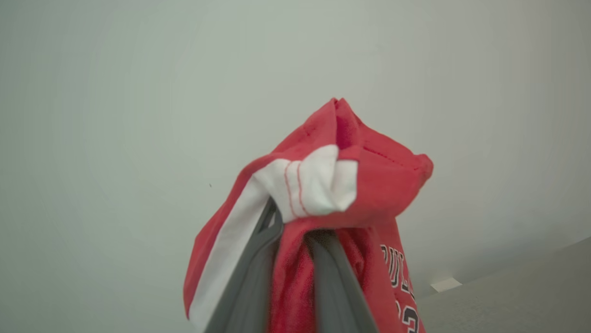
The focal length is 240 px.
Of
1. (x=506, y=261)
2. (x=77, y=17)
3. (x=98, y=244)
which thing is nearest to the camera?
(x=77, y=17)

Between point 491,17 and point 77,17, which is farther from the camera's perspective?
point 491,17

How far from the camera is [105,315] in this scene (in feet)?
1.710

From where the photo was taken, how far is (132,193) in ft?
1.623

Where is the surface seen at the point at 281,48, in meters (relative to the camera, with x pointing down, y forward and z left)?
(-0.234, 0.486, 0.028)

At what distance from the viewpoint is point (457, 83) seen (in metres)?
0.529

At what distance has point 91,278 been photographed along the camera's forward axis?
1.664ft

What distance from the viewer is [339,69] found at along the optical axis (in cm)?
50.2

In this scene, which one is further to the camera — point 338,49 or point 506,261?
point 506,261

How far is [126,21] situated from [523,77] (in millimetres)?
865

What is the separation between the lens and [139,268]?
0.516 m

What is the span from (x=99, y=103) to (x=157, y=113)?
11.3cm

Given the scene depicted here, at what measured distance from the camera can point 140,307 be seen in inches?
20.78

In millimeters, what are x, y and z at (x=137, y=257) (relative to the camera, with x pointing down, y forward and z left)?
(204, 513, 355)

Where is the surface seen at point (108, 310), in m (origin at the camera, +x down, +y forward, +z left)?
(0.339, 0.521, 0.443)

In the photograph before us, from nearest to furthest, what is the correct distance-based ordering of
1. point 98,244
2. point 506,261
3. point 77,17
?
point 77,17 → point 98,244 → point 506,261

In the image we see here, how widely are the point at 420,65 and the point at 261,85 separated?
34.3 centimetres

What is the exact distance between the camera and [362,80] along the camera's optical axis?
509 millimetres

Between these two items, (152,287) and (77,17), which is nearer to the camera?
(77,17)

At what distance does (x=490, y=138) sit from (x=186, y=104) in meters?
0.692

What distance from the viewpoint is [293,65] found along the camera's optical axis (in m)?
0.492

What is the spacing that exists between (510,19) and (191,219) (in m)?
0.841

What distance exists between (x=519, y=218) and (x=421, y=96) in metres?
0.441
